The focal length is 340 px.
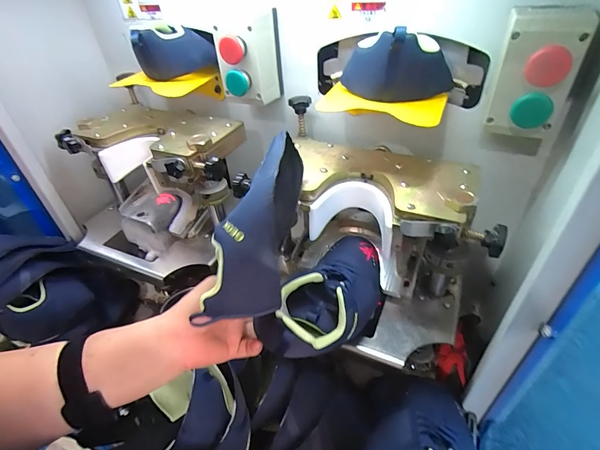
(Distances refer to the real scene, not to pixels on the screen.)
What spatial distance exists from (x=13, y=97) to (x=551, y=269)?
106.9cm

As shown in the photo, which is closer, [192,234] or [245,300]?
[245,300]

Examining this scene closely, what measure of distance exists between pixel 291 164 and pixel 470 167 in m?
0.24

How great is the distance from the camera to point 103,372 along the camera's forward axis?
1.042ft

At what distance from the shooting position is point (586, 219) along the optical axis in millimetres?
254

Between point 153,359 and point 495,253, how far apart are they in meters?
0.38

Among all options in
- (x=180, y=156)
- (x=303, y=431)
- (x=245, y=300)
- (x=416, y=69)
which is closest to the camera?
(x=245, y=300)

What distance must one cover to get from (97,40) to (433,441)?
0.90m

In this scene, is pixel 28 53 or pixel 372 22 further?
pixel 28 53

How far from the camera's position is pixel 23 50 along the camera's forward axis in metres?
0.75

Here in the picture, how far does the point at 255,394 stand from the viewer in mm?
521

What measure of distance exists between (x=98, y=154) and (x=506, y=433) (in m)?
0.74

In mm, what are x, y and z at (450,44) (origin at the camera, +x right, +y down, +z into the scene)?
(194, -232, 434)

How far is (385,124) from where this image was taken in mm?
543

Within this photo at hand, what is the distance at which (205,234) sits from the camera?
61.3cm

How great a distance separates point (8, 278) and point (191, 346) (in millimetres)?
390

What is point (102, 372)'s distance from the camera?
31.7 centimetres

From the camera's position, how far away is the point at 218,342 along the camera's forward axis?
0.37m

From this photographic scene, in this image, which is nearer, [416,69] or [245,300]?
[245,300]

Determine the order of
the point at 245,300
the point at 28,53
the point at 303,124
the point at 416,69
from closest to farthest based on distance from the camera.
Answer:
the point at 245,300 → the point at 416,69 → the point at 303,124 → the point at 28,53

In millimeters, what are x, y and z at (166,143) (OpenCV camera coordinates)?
(-211, -128, 532)

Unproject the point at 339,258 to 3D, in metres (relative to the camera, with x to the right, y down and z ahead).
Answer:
(0.056, 0.047, 0.475)

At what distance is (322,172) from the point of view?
0.47 meters
